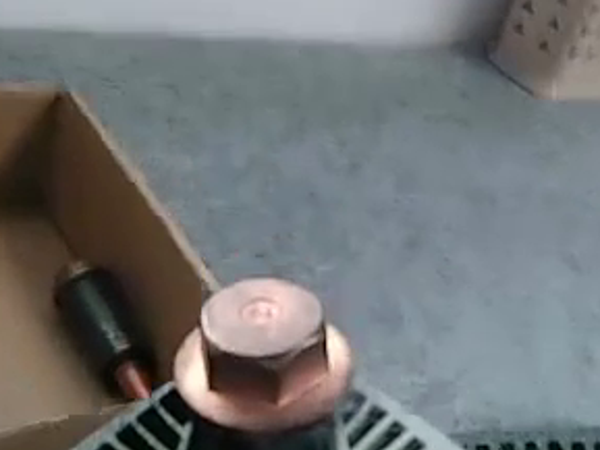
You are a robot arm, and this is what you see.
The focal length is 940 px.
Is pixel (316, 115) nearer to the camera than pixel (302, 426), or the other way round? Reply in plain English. Pixel (302, 426) sits closer.
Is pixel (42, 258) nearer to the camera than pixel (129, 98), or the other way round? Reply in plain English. Pixel (42, 258) sits closer.
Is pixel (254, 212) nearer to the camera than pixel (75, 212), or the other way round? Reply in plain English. Pixel (75, 212) sits closer.
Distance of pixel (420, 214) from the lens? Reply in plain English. Close to 18.0 inches.
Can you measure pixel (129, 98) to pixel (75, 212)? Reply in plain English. approx 5.6 inches
